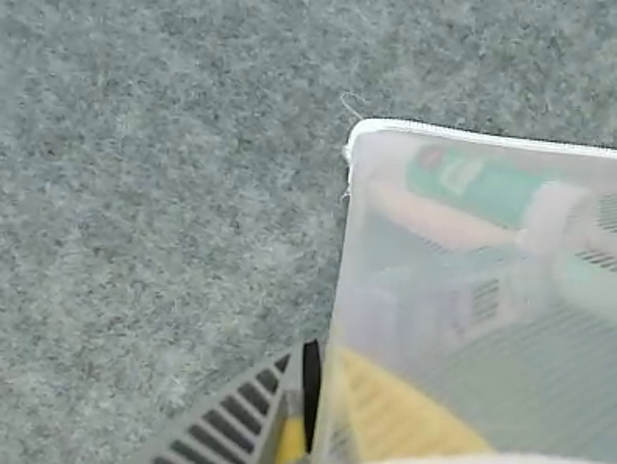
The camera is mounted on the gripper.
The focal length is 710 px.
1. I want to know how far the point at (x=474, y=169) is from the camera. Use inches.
8.6 inches.
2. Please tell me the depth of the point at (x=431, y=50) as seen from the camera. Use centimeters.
Maybe 25.4 centimeters.
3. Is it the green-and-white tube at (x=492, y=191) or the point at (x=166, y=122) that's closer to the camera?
The green-and-white tube at (x=492, y=191) is the nearer one.
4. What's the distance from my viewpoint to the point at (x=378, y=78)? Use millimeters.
Estimated at 253 millimeters.
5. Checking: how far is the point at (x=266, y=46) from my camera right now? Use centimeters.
25.0 centimeters.
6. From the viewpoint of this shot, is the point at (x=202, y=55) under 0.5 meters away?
yes
